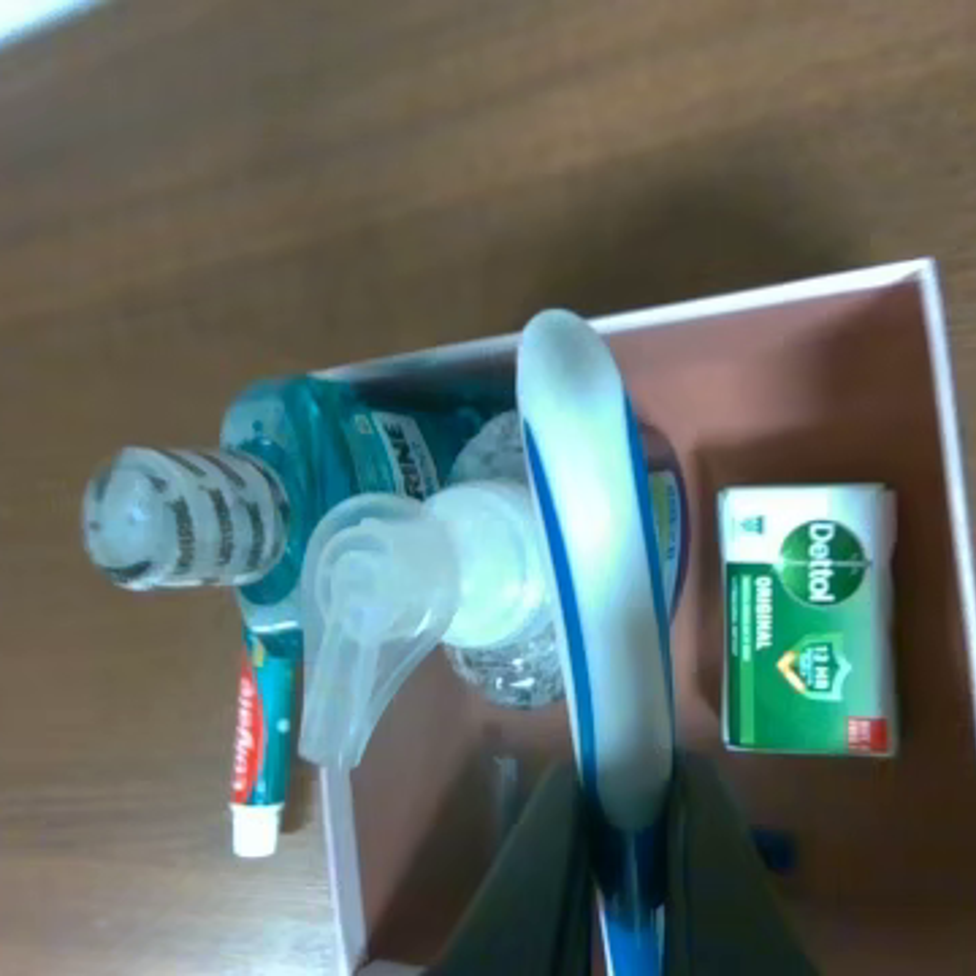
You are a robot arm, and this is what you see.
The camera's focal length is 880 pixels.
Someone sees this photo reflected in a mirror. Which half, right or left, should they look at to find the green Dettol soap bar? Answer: left
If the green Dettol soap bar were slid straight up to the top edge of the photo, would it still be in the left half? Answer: no
